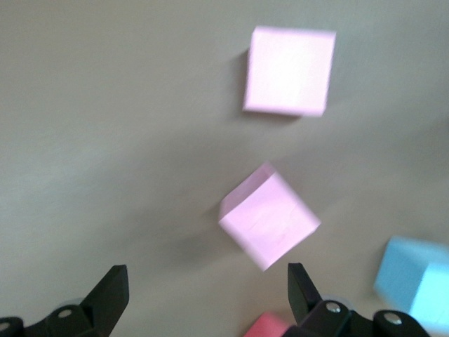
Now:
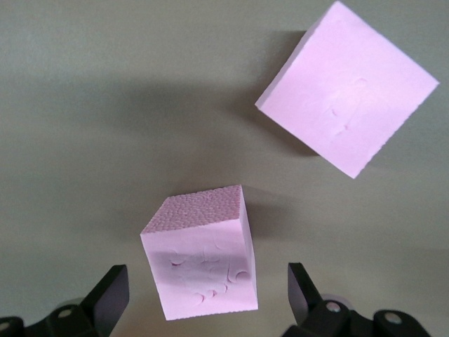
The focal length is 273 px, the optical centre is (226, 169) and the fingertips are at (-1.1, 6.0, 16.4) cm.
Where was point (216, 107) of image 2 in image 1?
[223, 122]
